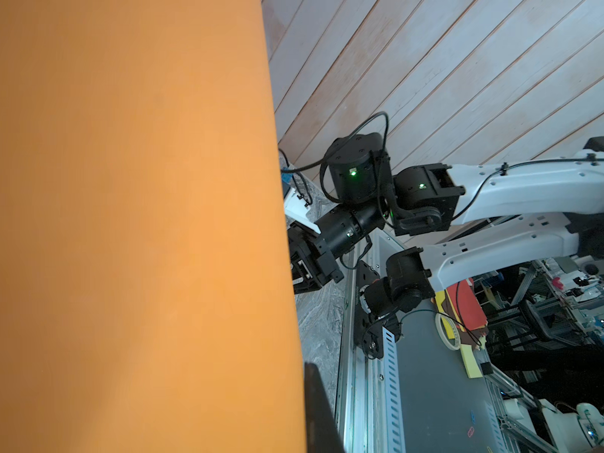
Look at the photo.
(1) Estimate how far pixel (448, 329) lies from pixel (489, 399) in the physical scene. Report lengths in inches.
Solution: 7.0
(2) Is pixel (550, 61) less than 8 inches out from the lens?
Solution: No.
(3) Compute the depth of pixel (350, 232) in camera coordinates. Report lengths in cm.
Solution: 33.0
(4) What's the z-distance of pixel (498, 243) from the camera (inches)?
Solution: 15.5
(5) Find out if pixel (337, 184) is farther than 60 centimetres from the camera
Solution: No.
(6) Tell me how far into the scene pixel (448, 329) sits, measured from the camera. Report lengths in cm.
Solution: 66.9
